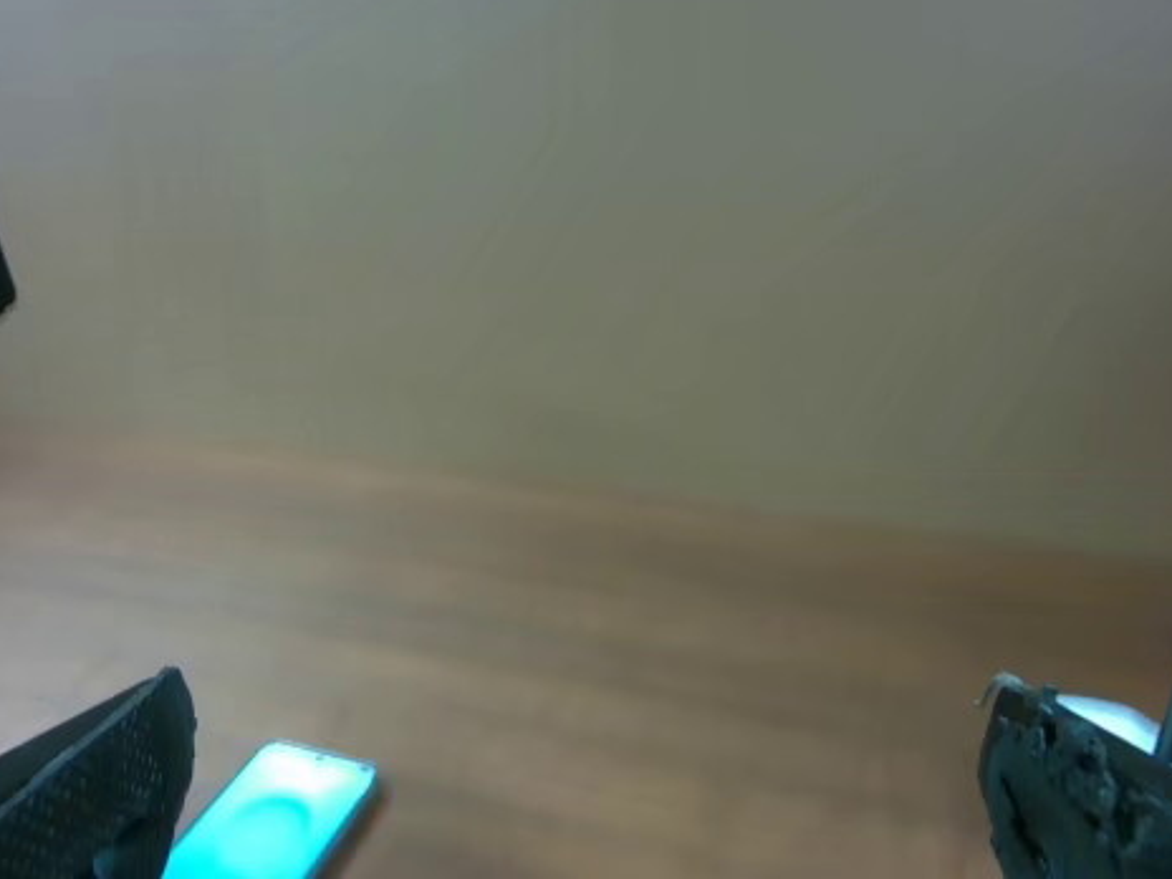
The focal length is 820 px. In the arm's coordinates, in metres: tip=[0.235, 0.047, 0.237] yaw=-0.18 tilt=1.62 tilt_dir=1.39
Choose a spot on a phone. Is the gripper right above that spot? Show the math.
Phone: pixel (271, 829)
Spot straight below the gripper: below the picture
Gap right in the picture ≈ -0.144 m
Gap up in the picture ≈ 0.201 m
Picture right, in the arm's axes = (cos(yaw), sin(yaw)) = (cos(-0.18), sin(-0.18)) = (0.984, -0.179)
Picture up, in the arm's axes = (-sin(yaw), cos(yaw)) = (0.179, 0.984)
Move = gap right × picture right + gap up × picture up = -0.144 × (0.984, -0.179) + 0.201 × (0.179, 0.984) = (-0.106, 0.224) m
Target = tip + move = (0.235, 0.047) + (-0.106, 0.224) = (0.129, 0.271) m
Distance to move = √((-0.106)² + 0.224²) = 0.248 m
Lined up (within 0.02 m)? 0.248 ≥ 0.02, so no
